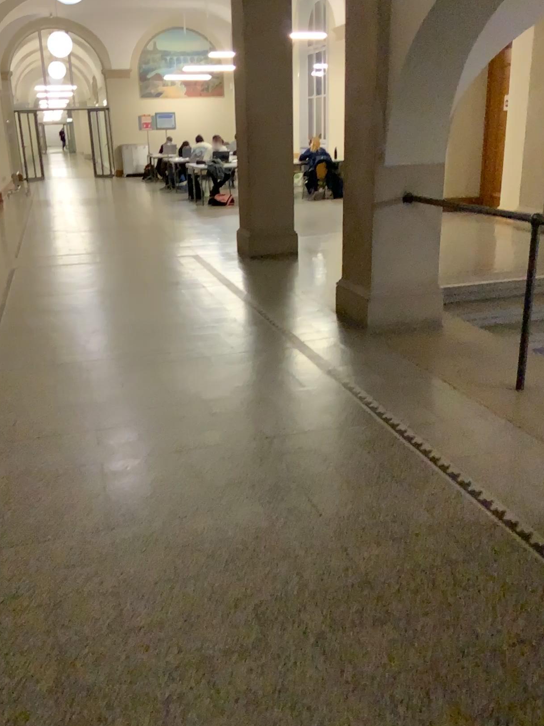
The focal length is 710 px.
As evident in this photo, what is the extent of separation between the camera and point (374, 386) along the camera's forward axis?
404 centimetres

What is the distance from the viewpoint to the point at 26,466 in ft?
10.5

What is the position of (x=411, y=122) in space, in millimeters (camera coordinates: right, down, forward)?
(930, -1608, 4781)

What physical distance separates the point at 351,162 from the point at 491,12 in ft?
4.05

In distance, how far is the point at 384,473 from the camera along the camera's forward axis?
306 centimetres

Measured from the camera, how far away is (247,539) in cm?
259

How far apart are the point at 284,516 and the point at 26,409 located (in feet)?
5.87

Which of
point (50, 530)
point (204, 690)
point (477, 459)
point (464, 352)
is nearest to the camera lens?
point (204, 690)

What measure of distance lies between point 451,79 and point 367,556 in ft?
10.9

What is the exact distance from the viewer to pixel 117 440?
11.3 feet

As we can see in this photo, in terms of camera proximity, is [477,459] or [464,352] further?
[464,352]

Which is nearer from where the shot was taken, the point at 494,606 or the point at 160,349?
the point at 494,606

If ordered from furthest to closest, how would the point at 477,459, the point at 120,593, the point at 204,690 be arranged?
the point at 477,459 → the point at 120,593 → the point at 204,690

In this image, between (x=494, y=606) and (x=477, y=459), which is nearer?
(x=494, y=606)

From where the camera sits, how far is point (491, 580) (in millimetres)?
2328

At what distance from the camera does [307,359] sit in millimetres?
4507

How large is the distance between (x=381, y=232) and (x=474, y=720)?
3.69 meters

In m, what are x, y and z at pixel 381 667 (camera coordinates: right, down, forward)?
(0.30, 0.84, 1.96)

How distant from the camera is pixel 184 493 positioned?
2934 millimetres

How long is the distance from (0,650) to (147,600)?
46 cm

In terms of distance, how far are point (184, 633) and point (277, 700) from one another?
1.26 ft

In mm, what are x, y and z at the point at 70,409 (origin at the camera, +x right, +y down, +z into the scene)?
(-1094, 254, 3811)

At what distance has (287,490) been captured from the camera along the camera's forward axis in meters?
2.94
